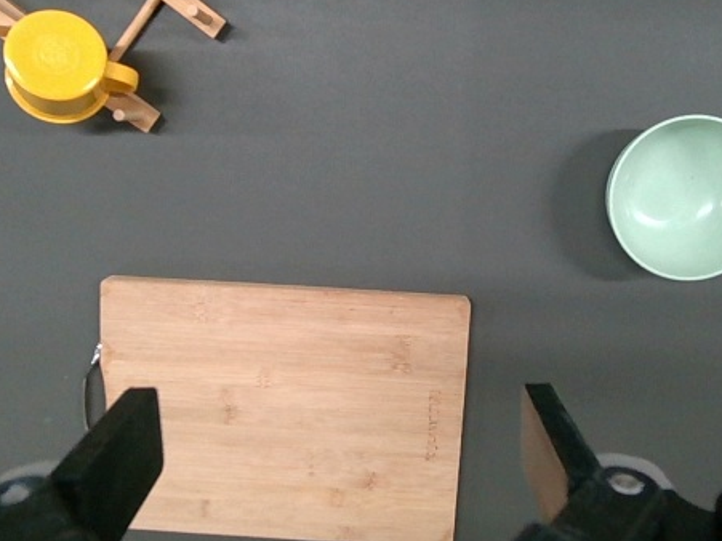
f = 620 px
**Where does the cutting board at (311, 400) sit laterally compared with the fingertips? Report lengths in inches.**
2.2 in to the left

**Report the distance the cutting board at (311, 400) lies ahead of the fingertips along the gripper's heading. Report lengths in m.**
0.386 m

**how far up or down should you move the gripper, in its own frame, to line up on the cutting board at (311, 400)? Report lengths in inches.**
6.4 in down

